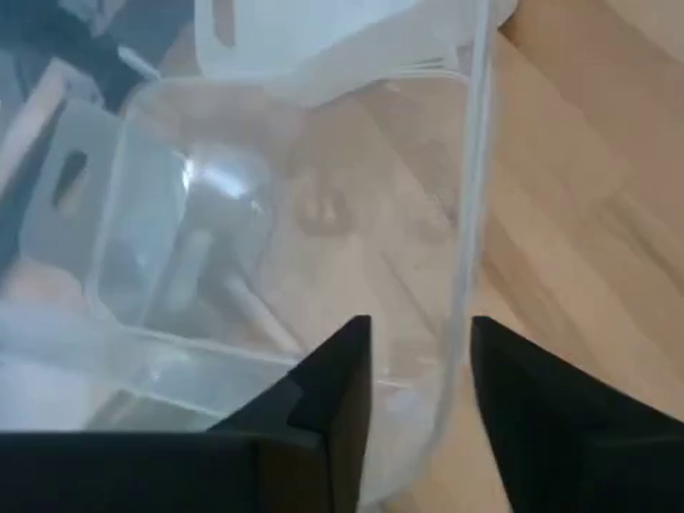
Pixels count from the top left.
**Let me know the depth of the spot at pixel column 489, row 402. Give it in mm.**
Approx. 89 millimeters.

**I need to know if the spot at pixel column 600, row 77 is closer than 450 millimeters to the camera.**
Yes.

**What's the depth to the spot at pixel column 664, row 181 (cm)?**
Approx. 20.8 centimeters.

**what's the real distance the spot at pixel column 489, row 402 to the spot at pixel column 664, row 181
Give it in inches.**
Approx. 7.3 inches.

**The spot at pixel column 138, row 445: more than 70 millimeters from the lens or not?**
No.

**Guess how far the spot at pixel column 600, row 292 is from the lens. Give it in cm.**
Approx. 21.8 centimeters.

